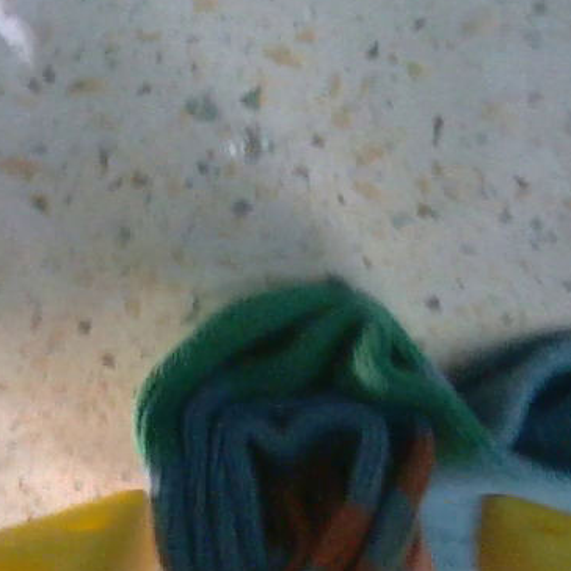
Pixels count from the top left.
Please give the horizontal and the vertical move that line up the jaws with the blue-grey sock located at column 275, row 446. Use meters. No need to be exact.
-> 0.01 m to the left, 0.01 m up
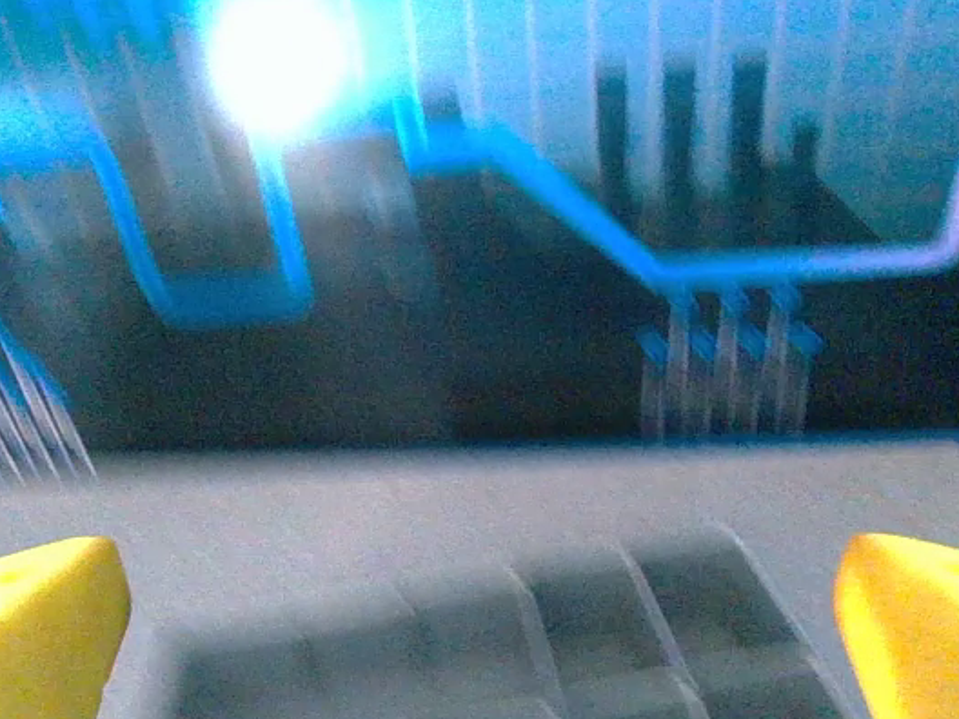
Please give the horizontal and the vertical move that line up the jaws with the grey divided tray located at column 647, row 580.
a: 0.09 m to the left, 0.23 m down
b: 0.09 m to the right, 0.23 m up
c: 0.09 m to the right, 0.23 m down
d: 0.09 m to the left, 0.23 m up
-> c
